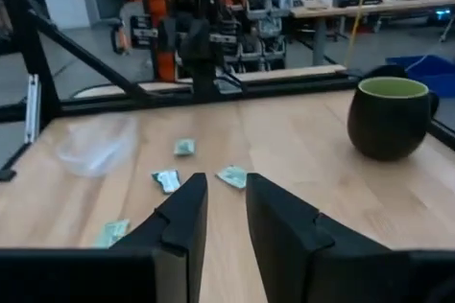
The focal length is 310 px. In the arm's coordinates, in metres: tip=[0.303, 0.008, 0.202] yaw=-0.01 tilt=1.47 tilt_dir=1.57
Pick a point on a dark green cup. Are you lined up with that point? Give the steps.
Dark green cup: at (390, 115)
Where the gripper would land if it went straight down: below the picture
Gap right in the picture ≈ 0.235 m
Gap up in the picture ≈ 0.289 m
Picture right, in the arm's axes = (cos(yaw), sin(yaw)) = (cos(-0.01), sin(-0.01)) = (1.000, -0.010)
Picture up, in the arm's axes = (-sin(yaw), cos(yaw)) = (0.010, 1.000)
Move = gap right × picture right + gap up × picture up = 0.235 × (1.000, -0.010) + 0.289 × (0.010, 1.000) = (0.238, 0.287) m
Target = tip + move = (0.303, 0.008) + (0.238, 0.287) = (0.541, 0.295) m
Length of the move = √(0.238² + 0.287²) = 0.373 m
Lined up (within 0.02 m)? 0.373 ≥ 0.02, so no
